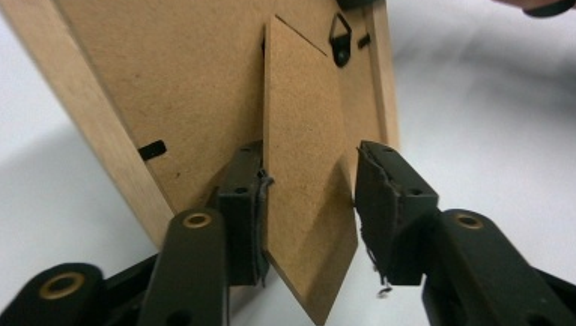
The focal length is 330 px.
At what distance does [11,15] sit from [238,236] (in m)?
0.069

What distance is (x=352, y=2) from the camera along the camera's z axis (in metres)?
0.133

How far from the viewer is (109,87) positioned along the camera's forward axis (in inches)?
3.31

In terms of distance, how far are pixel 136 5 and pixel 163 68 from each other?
18 millimetres

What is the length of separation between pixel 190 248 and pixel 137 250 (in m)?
0.095

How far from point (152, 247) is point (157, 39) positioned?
8.8cm

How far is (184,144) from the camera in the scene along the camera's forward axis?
101 mm

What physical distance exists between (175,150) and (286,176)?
0.132 ft

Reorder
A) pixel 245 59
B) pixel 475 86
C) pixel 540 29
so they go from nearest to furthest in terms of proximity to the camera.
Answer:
pixel 245 59, pixel 475 86, pixel 540 29

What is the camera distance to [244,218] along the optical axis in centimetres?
6.7

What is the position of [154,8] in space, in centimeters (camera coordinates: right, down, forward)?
(-3.8, -4.3, 8.9)

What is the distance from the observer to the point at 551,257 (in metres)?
0.162

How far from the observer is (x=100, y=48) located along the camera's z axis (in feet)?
0.268

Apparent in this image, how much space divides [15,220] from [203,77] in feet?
0.357

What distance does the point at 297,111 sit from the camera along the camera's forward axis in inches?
3.61

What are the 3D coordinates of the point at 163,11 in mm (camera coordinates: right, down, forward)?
(-36, -43, 91)

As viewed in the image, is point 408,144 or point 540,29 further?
point 540,29

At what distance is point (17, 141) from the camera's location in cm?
15.5

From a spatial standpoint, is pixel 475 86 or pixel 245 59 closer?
pixel 245 59

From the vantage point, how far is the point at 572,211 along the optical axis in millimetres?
180

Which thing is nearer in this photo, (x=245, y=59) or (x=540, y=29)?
(x=245, y=59)

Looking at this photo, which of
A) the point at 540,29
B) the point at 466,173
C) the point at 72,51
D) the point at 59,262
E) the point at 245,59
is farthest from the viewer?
the point at 540,29

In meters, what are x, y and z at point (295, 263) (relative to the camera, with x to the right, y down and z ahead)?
(0.002, 0.022, 0.073)
